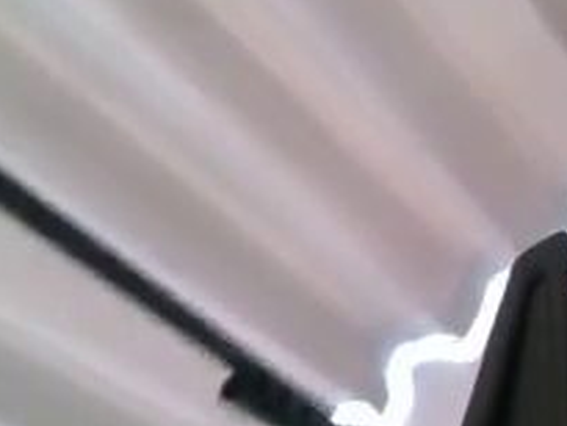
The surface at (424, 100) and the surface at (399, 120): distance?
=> 4.7cm
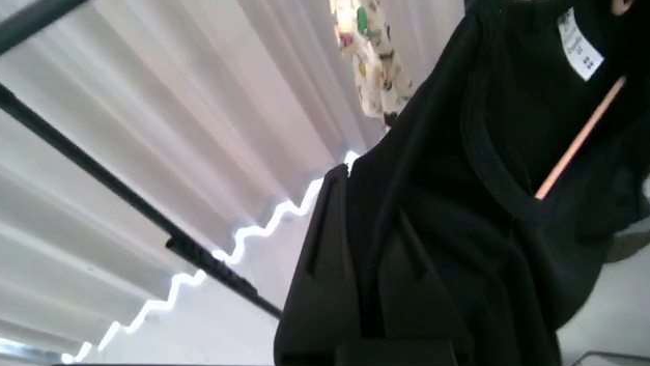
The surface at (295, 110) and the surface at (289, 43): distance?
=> 26.4cm
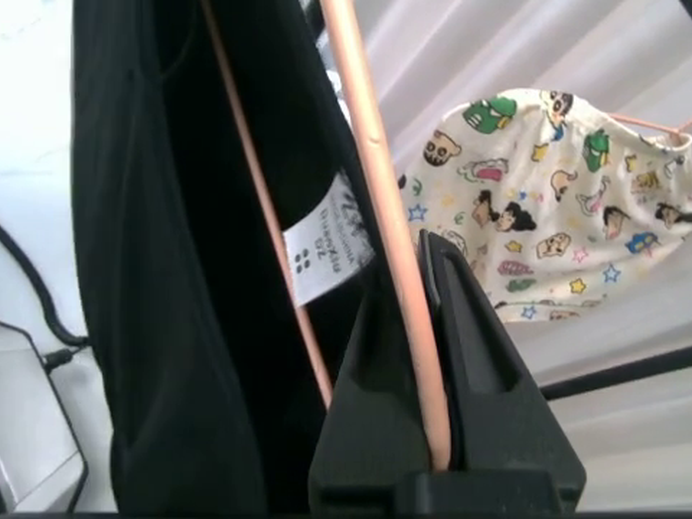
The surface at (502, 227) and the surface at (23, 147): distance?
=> 113.6cm
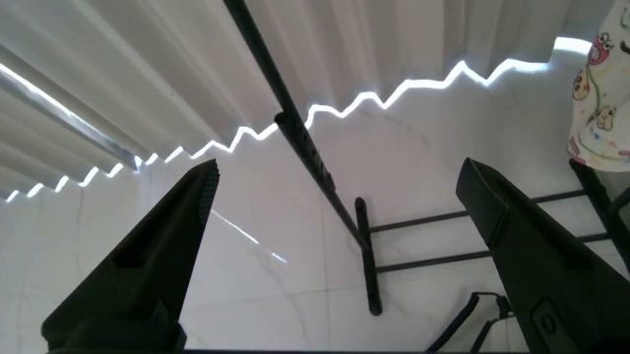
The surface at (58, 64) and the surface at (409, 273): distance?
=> 141.9cm
